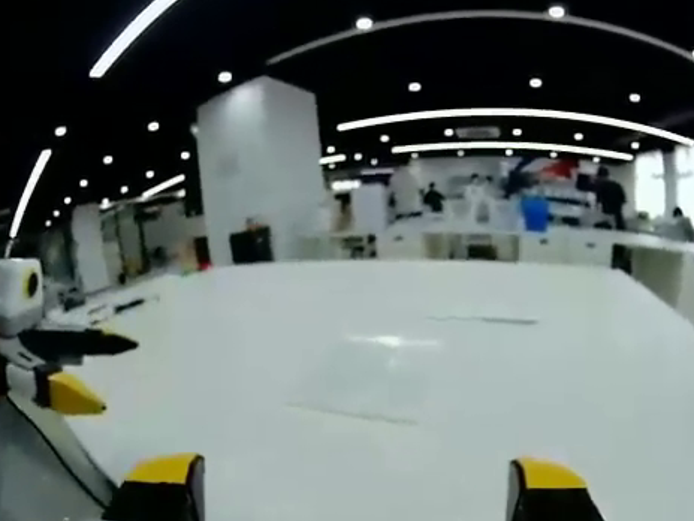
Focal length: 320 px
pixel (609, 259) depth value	191 centimeters.
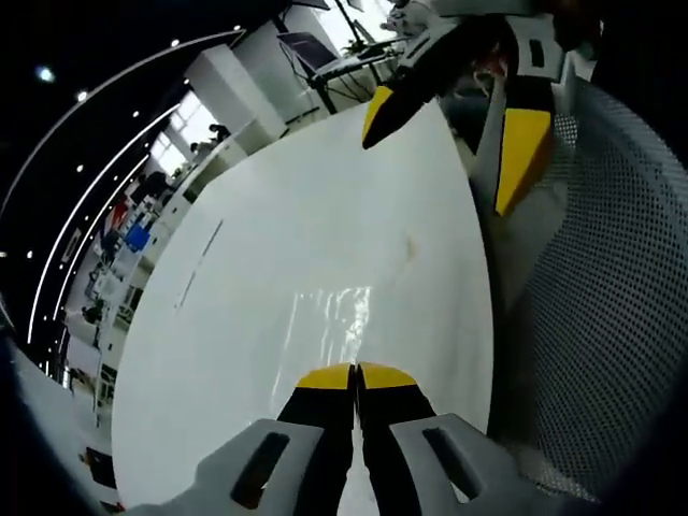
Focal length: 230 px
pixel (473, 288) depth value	18 centimeters.
